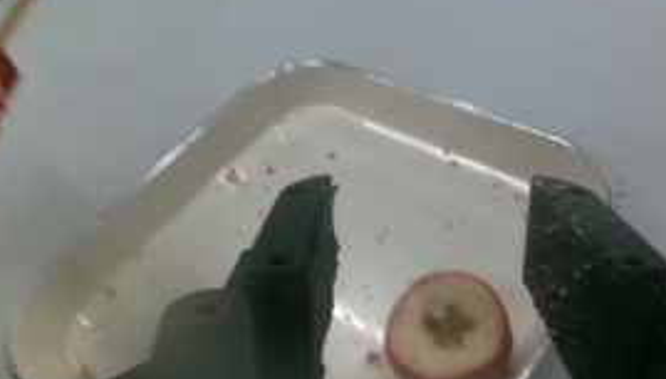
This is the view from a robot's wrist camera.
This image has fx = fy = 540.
Operator: Next: the point at x=38, y=258 or the point at x=360, y=184, which is closer to the camera?
Robot: the point at x=360, y=184
Operator: Next: the point at x=538, y=120 or the point at x=664, y=325, which is closer to the camera?
Robot: the point at x=664, y=325
Operator: Next: the point at x=226, y=18 or the point at x=474, y=87, which is closer to the camera?
Robot: the point at x=474, y=87
Operator: Give me the direct distance from the point at x=664, y=325 to the point at x=38, y=258.
Robot: 0.226 m
